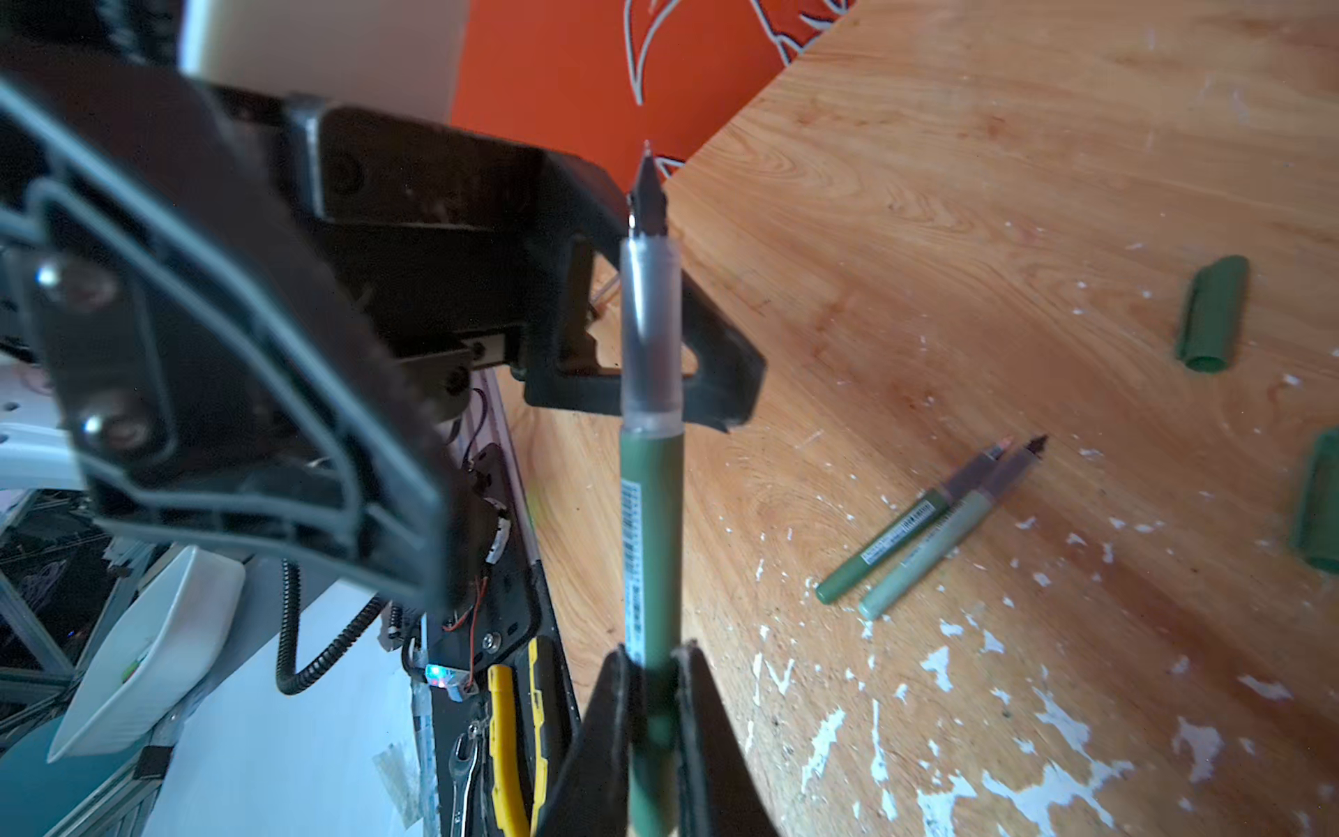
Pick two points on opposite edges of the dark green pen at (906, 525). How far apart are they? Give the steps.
Real size ≈ 12.7 cm
Edge pixels: (818, 598), (1011, 439)
Apparent size = √((1011 − 818)² + (598 − 439)²) = 250 px
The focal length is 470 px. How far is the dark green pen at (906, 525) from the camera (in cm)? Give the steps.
Depth = focal length × real size ÷ apparent size = 470 × 12.7 ÷ 250 = 23.9 cm
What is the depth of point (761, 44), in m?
0.59
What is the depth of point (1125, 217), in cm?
27.1
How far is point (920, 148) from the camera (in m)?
0.38
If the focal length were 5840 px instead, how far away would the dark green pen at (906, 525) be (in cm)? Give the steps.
Depth = focal length × real size ÷ apparent size = 5840 × 12.7 ÷ 250 = 296.7 cm
